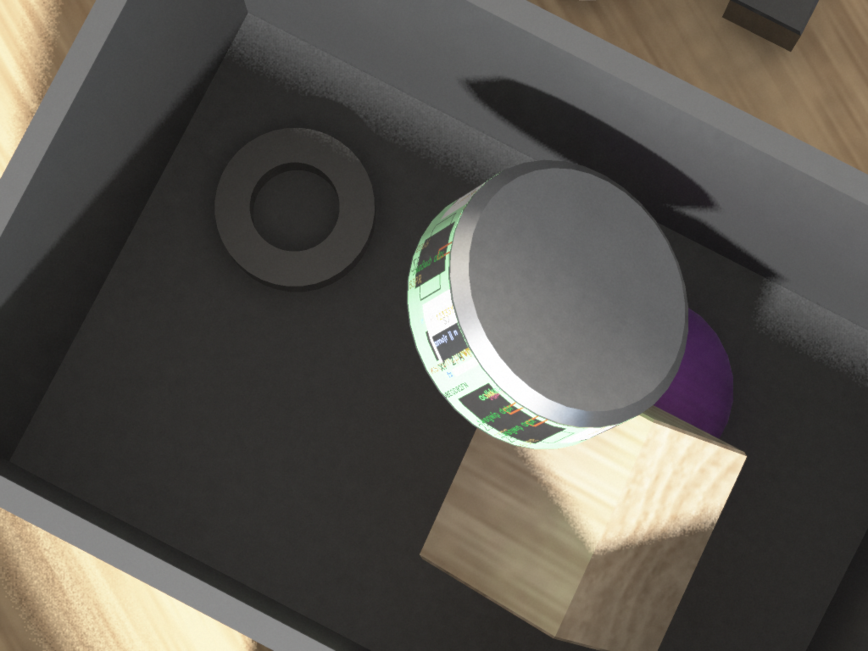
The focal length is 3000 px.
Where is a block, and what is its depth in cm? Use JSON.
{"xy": [587, 527], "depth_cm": 93.7}
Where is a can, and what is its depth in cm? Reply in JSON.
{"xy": [548, 305], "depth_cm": 89.9}
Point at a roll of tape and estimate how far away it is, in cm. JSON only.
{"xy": [272, 163], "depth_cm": 106.6}
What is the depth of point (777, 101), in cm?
109.0
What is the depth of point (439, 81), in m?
1.027
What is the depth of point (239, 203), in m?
1.065
